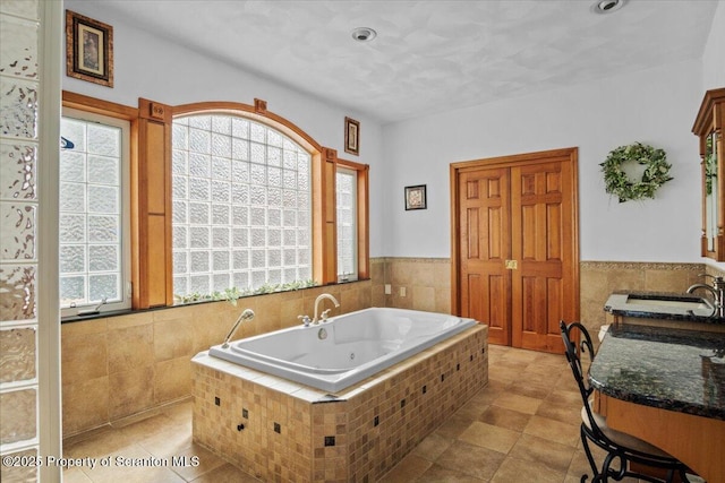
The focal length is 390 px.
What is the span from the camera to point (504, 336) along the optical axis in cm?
433

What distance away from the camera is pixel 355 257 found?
4836mm

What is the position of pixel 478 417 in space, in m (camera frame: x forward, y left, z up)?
(2.64, -0.78, -1.18)

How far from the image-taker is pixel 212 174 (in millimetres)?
3285

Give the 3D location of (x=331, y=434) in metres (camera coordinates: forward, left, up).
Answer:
(1.79, 0.14, -0.88)

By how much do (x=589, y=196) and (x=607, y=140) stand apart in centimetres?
54

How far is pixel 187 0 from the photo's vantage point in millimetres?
2438

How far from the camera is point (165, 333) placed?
281 centimetres

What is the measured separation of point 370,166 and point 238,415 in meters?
3.51

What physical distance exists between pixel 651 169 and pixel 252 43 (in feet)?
11.5

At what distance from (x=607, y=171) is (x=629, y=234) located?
62 centimetres

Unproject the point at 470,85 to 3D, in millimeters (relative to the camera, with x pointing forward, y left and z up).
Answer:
(3852, -1059, 1531)

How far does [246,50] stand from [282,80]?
62 centimetres

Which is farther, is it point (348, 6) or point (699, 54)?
point (699, 54)

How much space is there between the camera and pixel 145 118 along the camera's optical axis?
9.01 ft

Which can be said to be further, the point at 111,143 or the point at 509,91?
the point at 509,91

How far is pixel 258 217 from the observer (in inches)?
144

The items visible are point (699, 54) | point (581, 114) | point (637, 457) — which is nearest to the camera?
point (637, 457)

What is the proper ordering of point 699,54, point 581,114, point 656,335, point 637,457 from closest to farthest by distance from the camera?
point 637,457
point 656,335
point 699,54
point 581,114

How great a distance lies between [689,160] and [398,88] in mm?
2635

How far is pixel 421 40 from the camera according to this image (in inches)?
116

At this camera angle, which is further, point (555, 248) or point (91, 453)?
point (555, 248)

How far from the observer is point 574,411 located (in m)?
2.71
